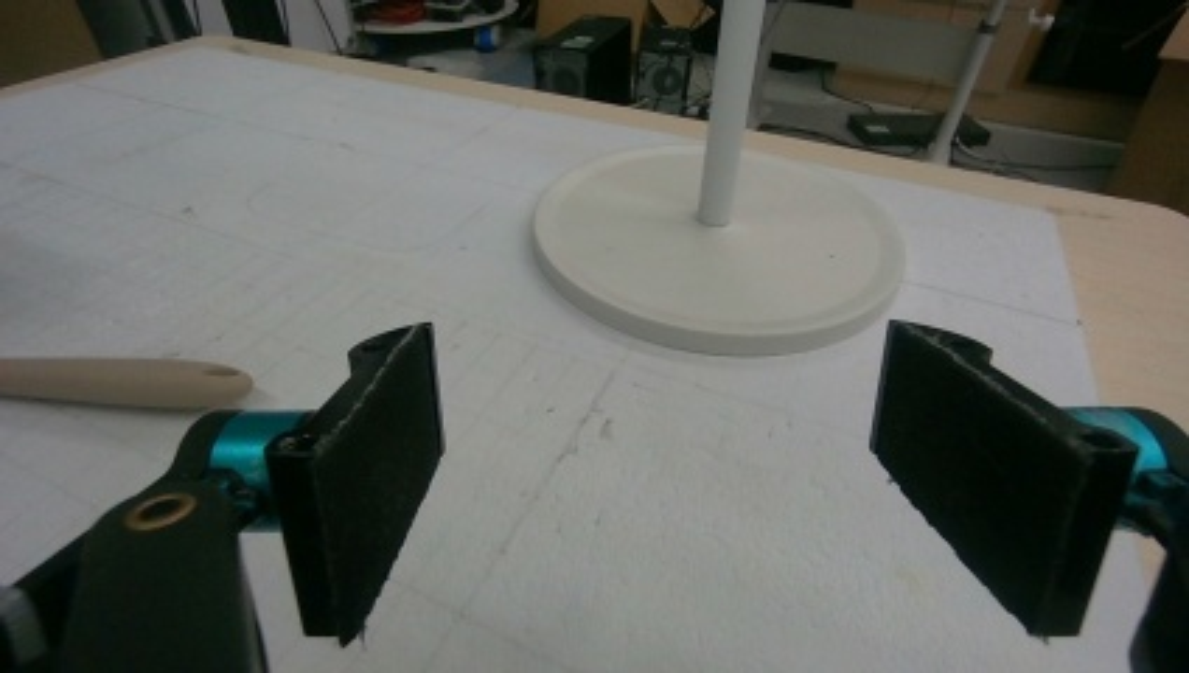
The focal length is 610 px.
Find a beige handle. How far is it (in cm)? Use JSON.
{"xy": [158, 385], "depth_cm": 24.0}
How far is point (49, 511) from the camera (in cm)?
21.1
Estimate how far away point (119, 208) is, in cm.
37.3
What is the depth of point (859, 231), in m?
0.346
